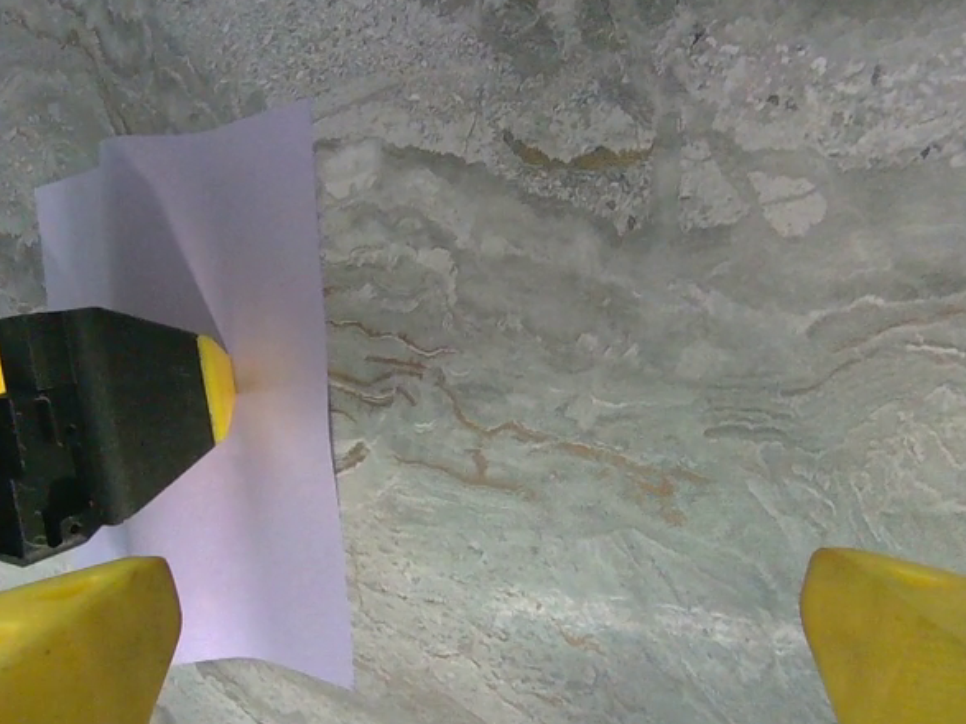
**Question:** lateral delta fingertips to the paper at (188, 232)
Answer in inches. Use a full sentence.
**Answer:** Measured sideways from the fingers, the position of the paper at (188, 232) is 4.5 in left.

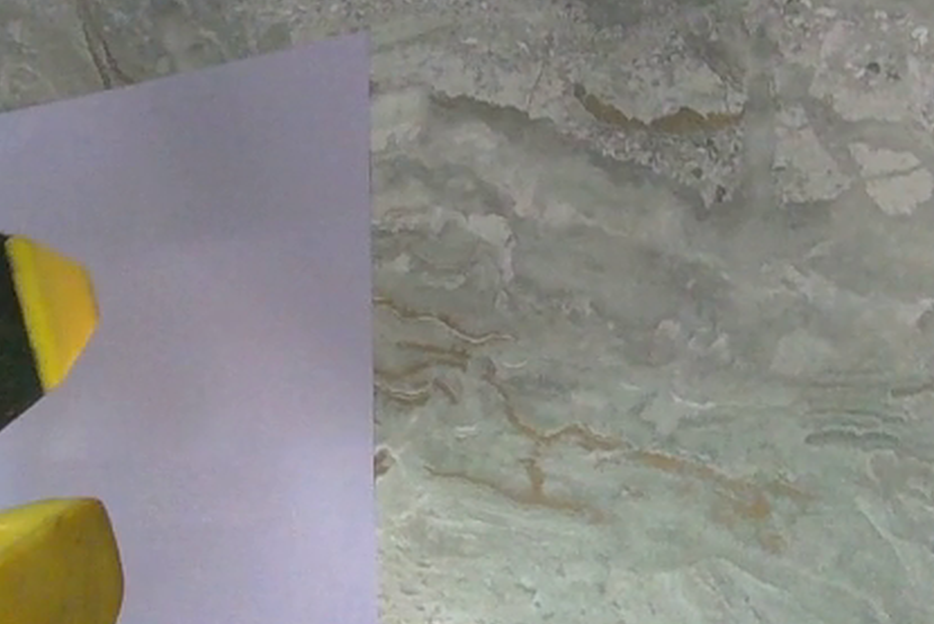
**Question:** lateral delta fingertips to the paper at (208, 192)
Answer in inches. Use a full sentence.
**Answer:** Measured sideways from the fingers, the position of the paper at (208, 192) is 3.9 in left.

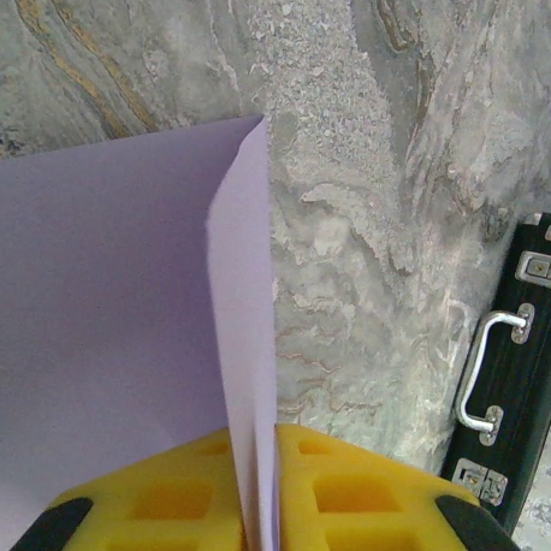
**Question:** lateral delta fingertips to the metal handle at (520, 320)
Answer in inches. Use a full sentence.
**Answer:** Measured sideways from the fingers, the position of the metal handle at (520, 320) is 8.8 in right.

